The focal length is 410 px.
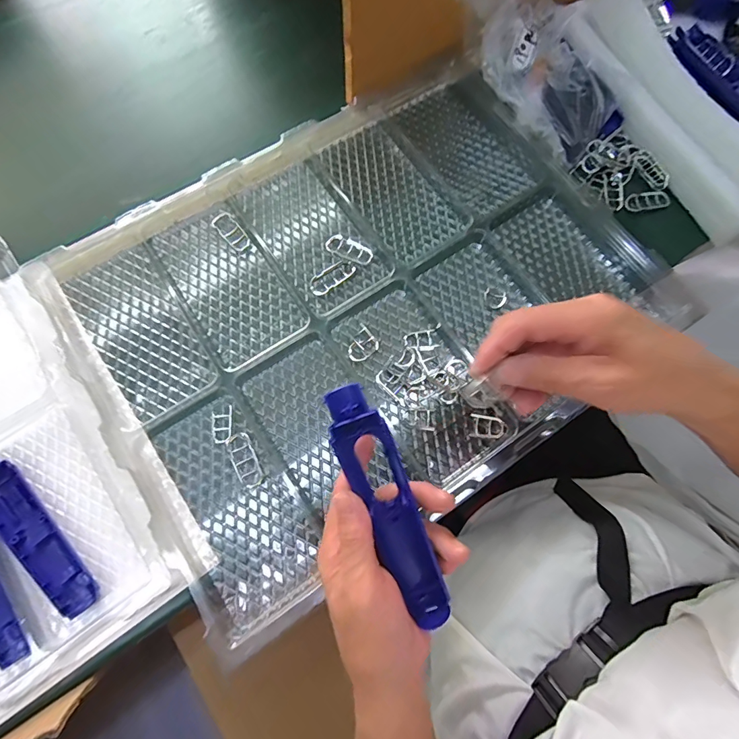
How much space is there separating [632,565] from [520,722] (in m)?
0.16

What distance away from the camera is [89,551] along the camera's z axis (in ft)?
1.21

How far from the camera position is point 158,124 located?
70.4 centimetres

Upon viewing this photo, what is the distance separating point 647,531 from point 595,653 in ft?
0.43

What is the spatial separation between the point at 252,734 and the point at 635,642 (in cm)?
41.3

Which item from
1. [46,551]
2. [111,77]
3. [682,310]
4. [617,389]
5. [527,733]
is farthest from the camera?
[111,77]

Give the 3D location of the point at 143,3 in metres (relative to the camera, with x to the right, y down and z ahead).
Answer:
(-0.321, -0.521, 0.589)

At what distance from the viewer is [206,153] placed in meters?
0.75

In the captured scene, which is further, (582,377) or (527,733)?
(527,733)

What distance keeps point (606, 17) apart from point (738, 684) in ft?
2.21

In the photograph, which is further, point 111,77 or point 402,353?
point 111,77

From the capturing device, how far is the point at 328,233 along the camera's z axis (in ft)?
1.53

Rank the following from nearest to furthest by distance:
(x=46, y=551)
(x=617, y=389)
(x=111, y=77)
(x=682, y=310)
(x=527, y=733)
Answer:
(x=617, y=389) < (x=527, y=733) < (x=46, y=551) < (x=682, y=310) < (x=111, y=77)

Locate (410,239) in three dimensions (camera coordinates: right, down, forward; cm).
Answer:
(4.7, -14.6, 46.6)

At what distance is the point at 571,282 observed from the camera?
454 mm

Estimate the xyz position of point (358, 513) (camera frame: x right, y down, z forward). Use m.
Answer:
(-0.007, 0.093, 0.268)

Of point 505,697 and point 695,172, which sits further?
point 695,172

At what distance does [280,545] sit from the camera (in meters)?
0.38

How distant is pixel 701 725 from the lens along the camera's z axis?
24.9cm

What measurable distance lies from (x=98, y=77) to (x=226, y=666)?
0.81m

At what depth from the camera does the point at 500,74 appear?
1.542ft

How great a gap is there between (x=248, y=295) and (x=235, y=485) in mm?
196

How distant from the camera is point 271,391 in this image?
41.4cm
